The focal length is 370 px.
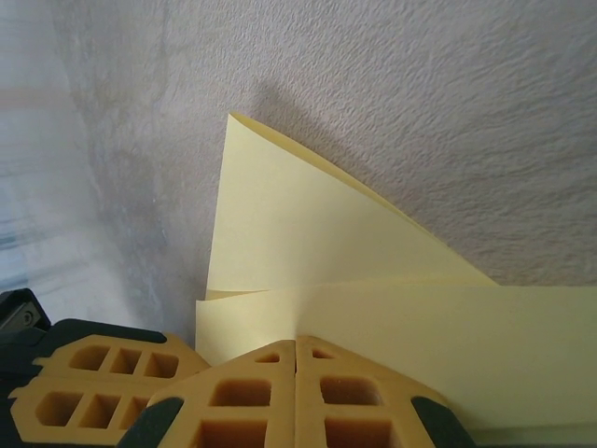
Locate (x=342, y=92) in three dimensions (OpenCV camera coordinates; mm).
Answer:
(8, -23, 65)

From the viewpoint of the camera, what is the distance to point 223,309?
11.3 centimetres

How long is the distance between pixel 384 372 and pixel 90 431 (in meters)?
0.082

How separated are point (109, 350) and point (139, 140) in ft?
0.243

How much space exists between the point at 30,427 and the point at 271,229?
0.083 metres

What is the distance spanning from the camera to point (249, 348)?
10.8 centimetres

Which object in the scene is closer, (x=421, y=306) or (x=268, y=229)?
(x=421, y=306)

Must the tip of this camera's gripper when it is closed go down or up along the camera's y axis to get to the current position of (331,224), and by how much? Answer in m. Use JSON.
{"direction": "up", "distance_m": 0.033}

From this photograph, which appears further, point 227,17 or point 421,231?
point 227,17

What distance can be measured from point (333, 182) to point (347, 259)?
0.052ft

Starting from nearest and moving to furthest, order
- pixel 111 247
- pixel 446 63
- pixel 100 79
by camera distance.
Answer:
pixel 446 63, pixel 100 79, pixel 111 247

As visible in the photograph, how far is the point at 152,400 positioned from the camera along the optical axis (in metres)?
0.063

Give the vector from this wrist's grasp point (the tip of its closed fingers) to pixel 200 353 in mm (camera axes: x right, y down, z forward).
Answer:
(-35, 13, 37)

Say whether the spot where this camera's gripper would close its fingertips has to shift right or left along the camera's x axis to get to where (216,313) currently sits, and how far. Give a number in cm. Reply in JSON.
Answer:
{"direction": "left", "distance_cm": 2.6}

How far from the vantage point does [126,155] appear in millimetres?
146

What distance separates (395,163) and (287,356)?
0.047 metres

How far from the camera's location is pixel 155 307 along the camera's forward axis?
0.549ft

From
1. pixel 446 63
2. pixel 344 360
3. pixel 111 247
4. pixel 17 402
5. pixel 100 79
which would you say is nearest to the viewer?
pixel 446 63

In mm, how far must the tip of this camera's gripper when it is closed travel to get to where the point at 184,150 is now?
68

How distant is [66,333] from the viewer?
0.127 meters

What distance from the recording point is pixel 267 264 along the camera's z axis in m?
0.092

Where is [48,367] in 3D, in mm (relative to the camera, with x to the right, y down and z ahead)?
(-77, 45, 114)

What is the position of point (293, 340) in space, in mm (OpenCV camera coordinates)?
(-1, 29, 90)

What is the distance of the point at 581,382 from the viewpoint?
49 millimetres

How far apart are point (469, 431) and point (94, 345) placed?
11.7 centimetres

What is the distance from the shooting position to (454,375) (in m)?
0.062

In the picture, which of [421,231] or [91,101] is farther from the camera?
[91,101]
